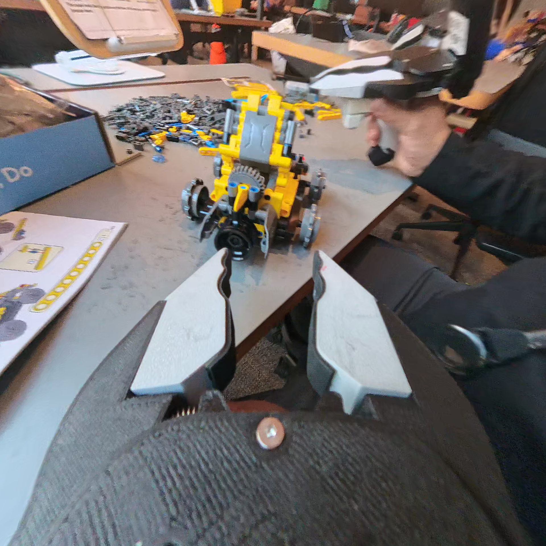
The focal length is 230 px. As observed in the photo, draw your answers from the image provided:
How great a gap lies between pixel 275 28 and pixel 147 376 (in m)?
4.036

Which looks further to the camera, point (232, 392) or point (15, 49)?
point (15, 49)

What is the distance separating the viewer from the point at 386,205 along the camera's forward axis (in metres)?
0.298

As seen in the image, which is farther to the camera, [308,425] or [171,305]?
[171,305]

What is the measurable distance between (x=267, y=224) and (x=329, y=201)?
0.142 m

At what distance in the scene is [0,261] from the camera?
17.2cm

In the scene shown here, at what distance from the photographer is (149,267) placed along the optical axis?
0.188 metres

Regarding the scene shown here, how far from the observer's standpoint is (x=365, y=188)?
32.2 centimetres

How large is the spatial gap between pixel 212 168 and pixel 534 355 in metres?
0.356

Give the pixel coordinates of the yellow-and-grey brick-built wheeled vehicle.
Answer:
(254, 189)

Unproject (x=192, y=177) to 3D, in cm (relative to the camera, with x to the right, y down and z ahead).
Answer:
(-10.0, -12.0, 28.6)

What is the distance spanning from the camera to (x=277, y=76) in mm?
720

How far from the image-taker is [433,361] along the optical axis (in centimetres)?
7.1

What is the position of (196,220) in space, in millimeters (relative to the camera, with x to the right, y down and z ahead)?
(-78, -53, 233)

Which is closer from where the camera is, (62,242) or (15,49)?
(62,242)

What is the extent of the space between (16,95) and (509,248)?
2.041 ft

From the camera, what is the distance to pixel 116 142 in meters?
0.318

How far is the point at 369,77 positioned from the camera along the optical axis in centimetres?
25.9
